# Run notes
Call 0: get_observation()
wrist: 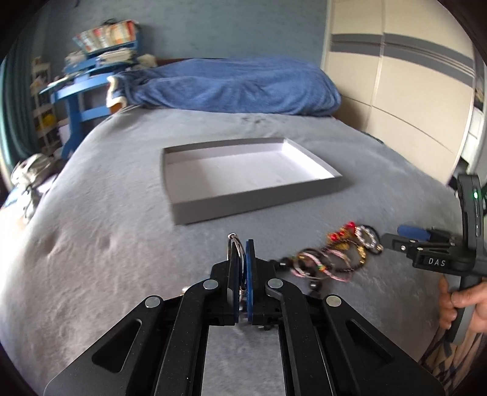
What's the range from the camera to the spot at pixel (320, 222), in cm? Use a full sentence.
The camera's distance to the spot at pixel (320, 222) comes out to 26.0cm.
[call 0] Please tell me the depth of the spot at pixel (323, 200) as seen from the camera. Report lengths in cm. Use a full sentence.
The depth at the spot at pixel (323, 200) is 30.8cm.
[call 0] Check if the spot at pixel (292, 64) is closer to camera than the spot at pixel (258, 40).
Yes.
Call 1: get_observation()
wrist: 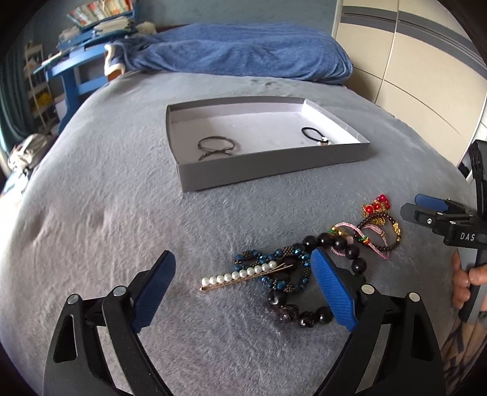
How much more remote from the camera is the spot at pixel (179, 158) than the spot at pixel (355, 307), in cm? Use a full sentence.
The front-to-back separation from the spot at pixel (355, 307) back to the spot at pixel (179, 158) is 16.6cm.
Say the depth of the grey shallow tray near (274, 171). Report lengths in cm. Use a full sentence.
The estimated depth of the grey shallow tray near (274, 171) from the camera is 20.9cm.
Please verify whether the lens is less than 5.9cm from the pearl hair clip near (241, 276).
No.
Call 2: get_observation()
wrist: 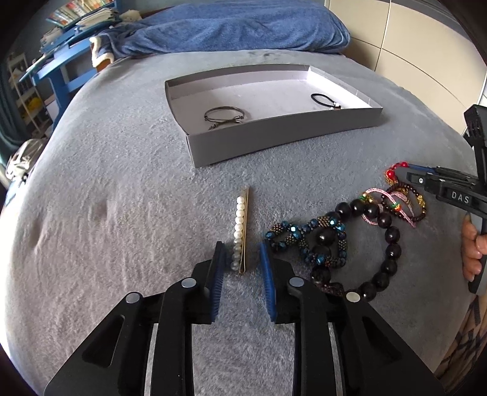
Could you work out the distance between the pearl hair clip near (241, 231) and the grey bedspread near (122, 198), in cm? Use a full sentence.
Taking depth into account, the pearl hair clip near (241, 231) and the grey bedspread near (122, 198) are 11.2cm apart.
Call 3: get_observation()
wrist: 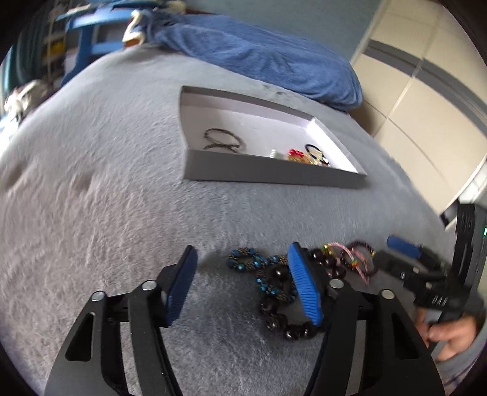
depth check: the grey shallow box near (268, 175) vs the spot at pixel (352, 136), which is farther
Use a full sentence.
In this photo, of the grey shallow box near (268, 175) and the spot at pixel (352, 136), the more distant one is the spot at pixel (352, 136).
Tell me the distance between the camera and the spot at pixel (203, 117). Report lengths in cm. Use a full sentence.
The photo places the spot at pixel (203, 117) at a depth of 26.8cm.
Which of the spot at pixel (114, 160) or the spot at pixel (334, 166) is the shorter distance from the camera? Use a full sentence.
The nearer to the camera, of the spot at pixel (114, 160) and the spot at pixel (334, 166), is the spot at pixel (114, 160).
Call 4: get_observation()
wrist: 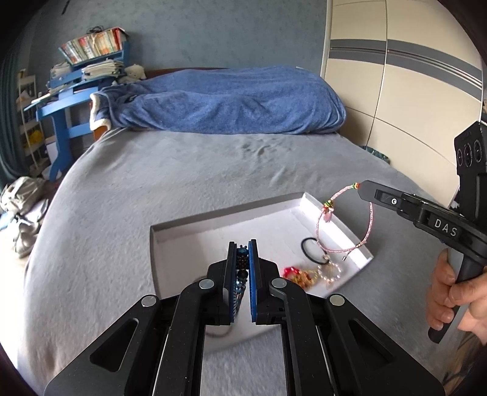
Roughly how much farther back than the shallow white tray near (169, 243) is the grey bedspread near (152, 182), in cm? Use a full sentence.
The range offset of the grey bedspread near (152, 182) beyond the shallow white tray near (169, 243) is 14.2cm.
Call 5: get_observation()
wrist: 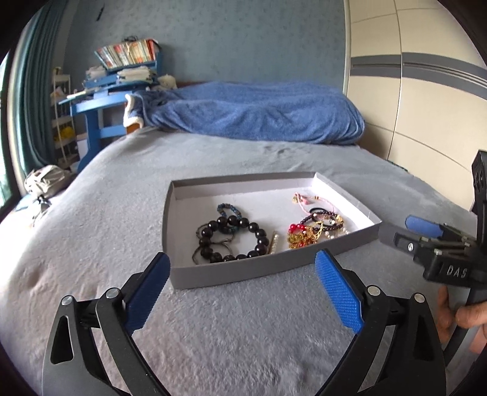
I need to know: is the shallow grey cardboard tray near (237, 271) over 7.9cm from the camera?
Yes.
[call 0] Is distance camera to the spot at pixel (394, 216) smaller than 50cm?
Yes.
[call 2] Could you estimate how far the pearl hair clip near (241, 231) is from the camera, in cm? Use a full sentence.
The pearl hair clip near (241, 231) lies at roughly 12.7cm from the camera.
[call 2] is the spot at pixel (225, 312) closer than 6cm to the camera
No.
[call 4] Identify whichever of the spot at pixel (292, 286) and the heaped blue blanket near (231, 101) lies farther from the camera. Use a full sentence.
Comparing how far the spot at pixel (292, 286) and the heaped blue blanket near (231, 101) are from the camera, the farther is the heaped blue blanket near (231, 101).
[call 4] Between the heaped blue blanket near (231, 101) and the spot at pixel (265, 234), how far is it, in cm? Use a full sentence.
The 3D distance between the spot at pixel (265, 234) and the heaped blue blanket near (231, 101) comes to 75.9cm.
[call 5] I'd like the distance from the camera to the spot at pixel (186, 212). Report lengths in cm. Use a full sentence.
By my estimate, the spot at pixel (186, 212) is 28.4cm from the camera.
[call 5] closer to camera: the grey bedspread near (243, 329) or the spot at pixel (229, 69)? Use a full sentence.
Between the grey bedspread near (243, 329) and the spot at pixel (229, 69), the one that comes first in depth is the grey bedspread near (243, 329).
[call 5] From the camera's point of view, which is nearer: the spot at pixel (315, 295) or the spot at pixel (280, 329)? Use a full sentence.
Of the spot at pixel (315, 295) and the spot at pixel (280, 329), the lower depth value goes to the spot at pixel (280, 329).
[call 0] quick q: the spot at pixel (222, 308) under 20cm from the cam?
Yes.
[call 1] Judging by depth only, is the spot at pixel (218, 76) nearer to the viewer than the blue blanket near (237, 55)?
Yes.
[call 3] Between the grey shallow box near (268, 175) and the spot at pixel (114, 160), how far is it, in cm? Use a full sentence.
The straight-line distance between the spot at pixel (114, 160) and the grey shallow box near (268, 175) is 16.4cm.
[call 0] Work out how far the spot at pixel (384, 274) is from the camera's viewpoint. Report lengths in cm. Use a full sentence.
The spot at pixel (384, 274) lies at roughly 18.2cm from the camera.
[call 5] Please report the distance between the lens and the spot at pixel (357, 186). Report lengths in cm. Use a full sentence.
The spot at pixel (357, 186) lies at roughly 44.3cm from the camera.
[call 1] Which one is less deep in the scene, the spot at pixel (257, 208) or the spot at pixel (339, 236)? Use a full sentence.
Of the spot at pixel (257, 208) and the spot at pixel (339, 236), the one in front from the camera's view is the spot at pixel (339, 236).
